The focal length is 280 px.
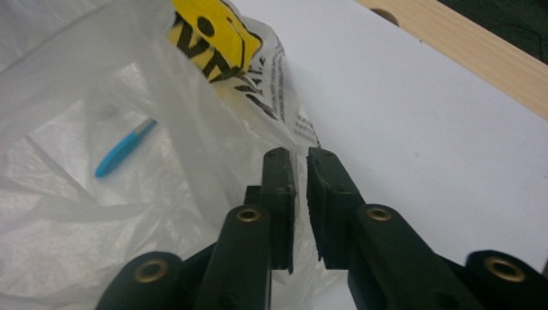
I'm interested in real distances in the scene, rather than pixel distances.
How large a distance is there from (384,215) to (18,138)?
31.1 centimetres

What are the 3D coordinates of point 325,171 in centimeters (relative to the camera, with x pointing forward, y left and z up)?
(9.0, -1.6, -0.5)

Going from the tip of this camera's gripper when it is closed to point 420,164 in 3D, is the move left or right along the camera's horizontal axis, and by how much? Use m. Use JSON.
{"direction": "right", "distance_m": 0.129}

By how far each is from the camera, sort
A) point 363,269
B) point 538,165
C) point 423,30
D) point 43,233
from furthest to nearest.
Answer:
point 423,30 → point 538,165 → point 43,233 → point 363,269

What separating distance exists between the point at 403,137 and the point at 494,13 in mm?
1342

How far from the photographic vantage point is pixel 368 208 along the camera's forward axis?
0.071m

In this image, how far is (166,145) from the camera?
0.807 ft

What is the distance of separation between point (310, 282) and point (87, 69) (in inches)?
10.64

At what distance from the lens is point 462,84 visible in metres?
0.294

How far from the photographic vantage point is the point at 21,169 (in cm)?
24.0

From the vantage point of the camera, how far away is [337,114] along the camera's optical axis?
0.277m

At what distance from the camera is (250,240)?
2.40 inches

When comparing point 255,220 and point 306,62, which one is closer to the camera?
point 255,220

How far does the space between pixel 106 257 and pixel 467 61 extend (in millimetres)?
422

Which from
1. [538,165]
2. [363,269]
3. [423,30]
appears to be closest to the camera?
[363,269]

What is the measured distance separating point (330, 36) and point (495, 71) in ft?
0.663

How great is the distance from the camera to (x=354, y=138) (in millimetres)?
268

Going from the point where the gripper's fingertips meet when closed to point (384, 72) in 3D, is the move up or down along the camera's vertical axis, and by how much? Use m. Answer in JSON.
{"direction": "up", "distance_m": 0.093}

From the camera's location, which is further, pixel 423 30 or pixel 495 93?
pixel 423 30

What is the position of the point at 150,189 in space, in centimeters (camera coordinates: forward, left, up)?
(23.6, 10.3, -2.9)

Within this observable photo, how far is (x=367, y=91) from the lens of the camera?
0.287 meters

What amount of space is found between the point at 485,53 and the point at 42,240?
0.492 meters

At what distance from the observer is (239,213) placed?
71mm

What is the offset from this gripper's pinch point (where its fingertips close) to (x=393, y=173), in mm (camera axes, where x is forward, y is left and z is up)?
(146, -102, -11)

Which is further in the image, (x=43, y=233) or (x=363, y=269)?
(x=43, y=233)

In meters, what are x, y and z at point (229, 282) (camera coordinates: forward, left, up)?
(0.050, 0.008, -0.023)

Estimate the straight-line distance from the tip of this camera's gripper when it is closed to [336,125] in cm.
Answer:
17.2
